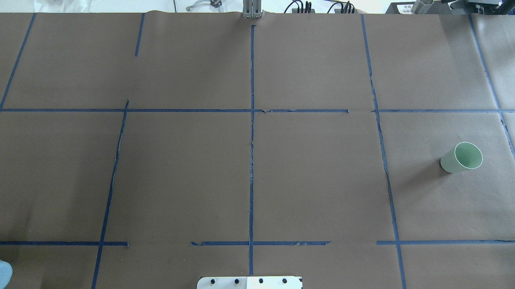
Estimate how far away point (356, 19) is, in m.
1.035
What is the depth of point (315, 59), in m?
0.972
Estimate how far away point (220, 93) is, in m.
0.923
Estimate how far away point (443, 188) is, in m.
0.818
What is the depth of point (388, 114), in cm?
89.6
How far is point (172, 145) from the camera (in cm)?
85.4
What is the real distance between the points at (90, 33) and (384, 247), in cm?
118.1
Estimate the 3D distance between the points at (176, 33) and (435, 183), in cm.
97.6
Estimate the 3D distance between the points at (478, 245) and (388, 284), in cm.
27.8
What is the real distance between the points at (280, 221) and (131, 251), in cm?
40.6
